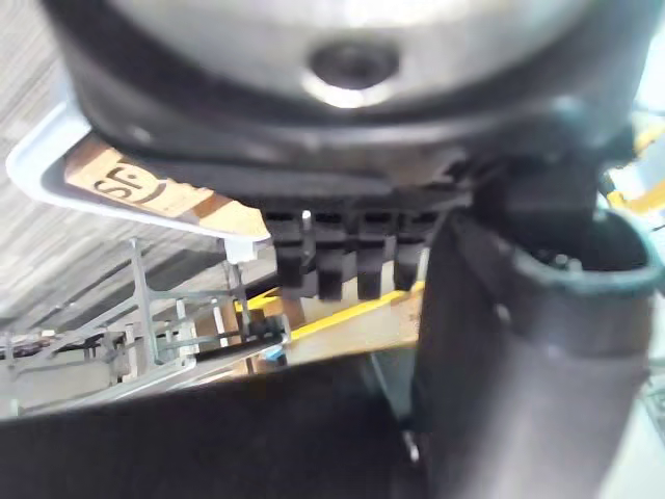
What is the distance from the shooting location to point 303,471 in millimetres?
65

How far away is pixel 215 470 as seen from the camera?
0.205 feet

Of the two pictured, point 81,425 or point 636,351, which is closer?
point 636,351

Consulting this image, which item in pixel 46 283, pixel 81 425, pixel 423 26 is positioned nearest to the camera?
pixel 423 26

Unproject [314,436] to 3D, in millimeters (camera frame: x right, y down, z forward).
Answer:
(-7, 38, 69)

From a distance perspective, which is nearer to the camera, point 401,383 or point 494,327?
point 494,327

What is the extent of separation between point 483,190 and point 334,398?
0.180ft

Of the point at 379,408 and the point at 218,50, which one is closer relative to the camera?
the point at 218,50

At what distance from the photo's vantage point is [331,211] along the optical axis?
74mm

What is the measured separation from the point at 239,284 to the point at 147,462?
138.4cm

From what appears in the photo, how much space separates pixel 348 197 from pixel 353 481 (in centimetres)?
5.8

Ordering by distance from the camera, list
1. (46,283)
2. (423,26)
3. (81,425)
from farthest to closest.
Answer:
(46,283) → (81,425) → (423,26)

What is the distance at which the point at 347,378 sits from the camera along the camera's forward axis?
7.7cm

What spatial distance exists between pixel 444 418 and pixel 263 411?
0.038 m

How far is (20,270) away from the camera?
1.261m

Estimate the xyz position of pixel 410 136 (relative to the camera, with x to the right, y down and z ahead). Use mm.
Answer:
(10, -20, 47)

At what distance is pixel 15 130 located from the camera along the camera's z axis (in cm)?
83.8

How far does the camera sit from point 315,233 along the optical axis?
112 mm

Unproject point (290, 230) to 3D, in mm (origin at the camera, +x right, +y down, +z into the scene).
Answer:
(-18, -12, 103)

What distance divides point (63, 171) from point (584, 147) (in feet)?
1.544

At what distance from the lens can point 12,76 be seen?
70.1cm

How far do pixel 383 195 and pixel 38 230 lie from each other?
1490 mm

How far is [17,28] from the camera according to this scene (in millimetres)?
610
